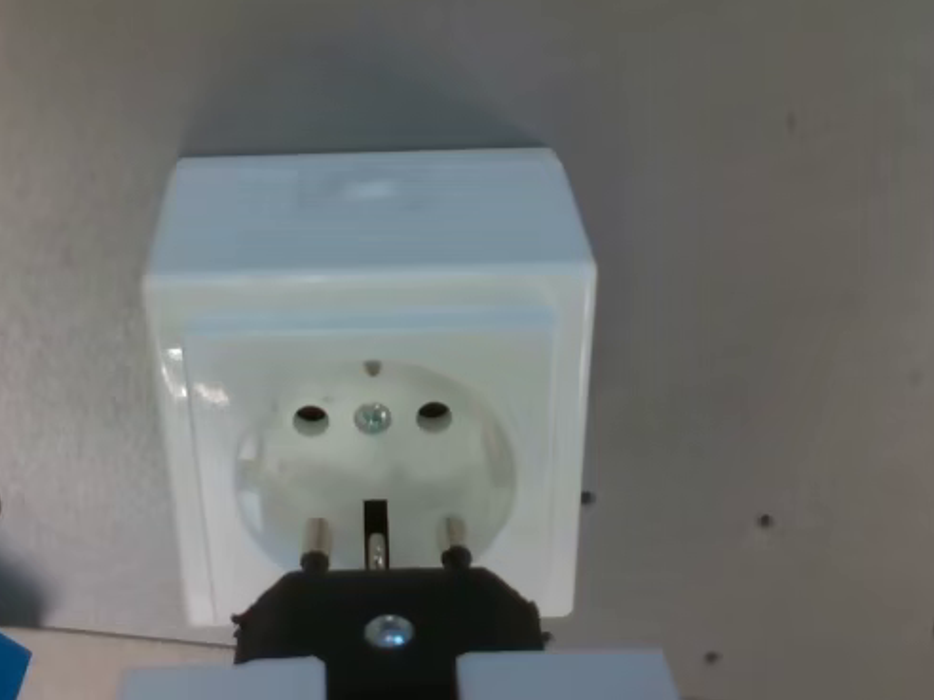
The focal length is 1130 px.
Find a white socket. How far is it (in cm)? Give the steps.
Location: (327, 289)
Edges: (159, 393), (586, 380)
Span in pixels = sqrt((586 - 159)^2 + (393 - 380)^2) = 427 px
True span ≈ 5.9 cm
Depth = focal length * true span / span in pixels = 1130 * 5.9 / 427 = 15.6 cm
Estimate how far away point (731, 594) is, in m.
0.24
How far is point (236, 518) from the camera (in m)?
0.17
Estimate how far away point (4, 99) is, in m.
0.19
